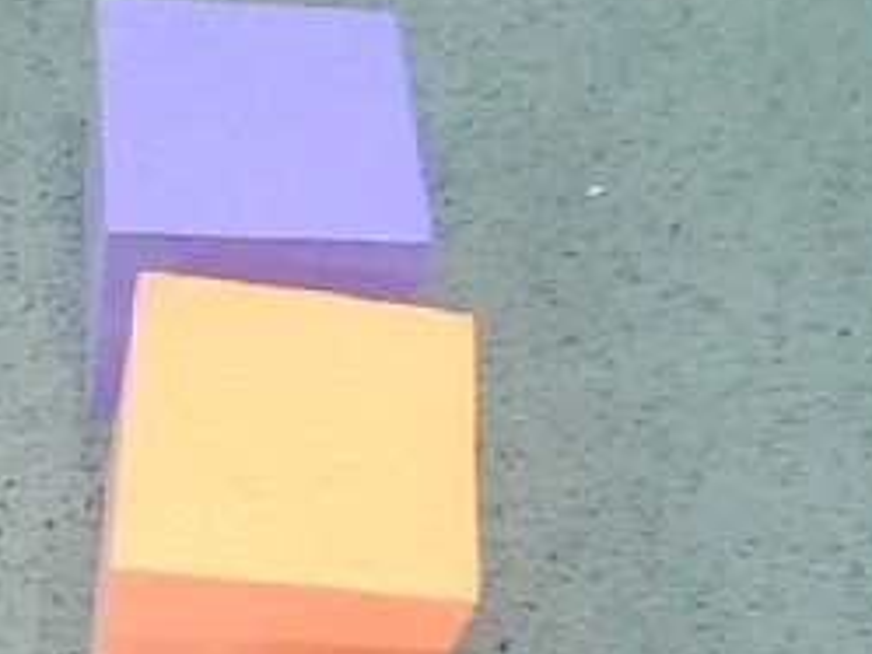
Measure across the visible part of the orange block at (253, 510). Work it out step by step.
True span ~ 5.9 cm
Edge pixels: (111, 495), (473, 535)
Span in the image = sqrt((473 - 111)**2 + (535 - 495)**2) = 364 px
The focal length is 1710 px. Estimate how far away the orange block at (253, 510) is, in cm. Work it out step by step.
Depth = focal length * true span / span in the image = 1710 * 5.9 / 364 = 27.7 cm
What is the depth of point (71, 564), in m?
0.334
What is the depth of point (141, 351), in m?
0.289
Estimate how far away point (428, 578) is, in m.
0.272
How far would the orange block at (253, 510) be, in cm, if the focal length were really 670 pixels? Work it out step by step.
Depth = focal length * true span / span in the image = 670 * 5.9 / 364 = 10.9 cm
